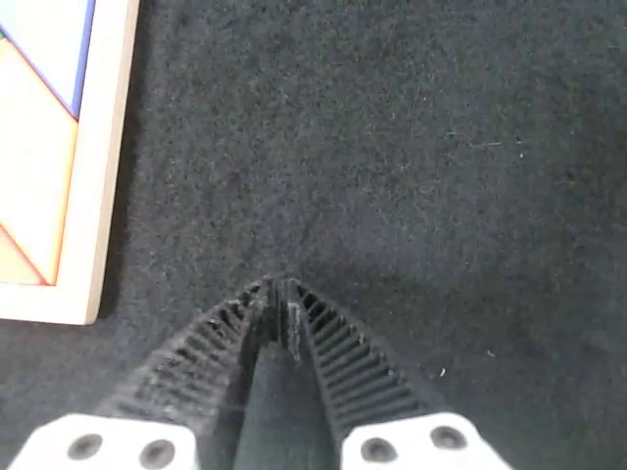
true distance the point at (212, 200) to the point at (140, 284) = 3.4cm
point-to-point distance the point at (530, 149)–the point at (387, 23) = 6.1cm
sensor-to-point at (269, 211) distance = 14.0cm
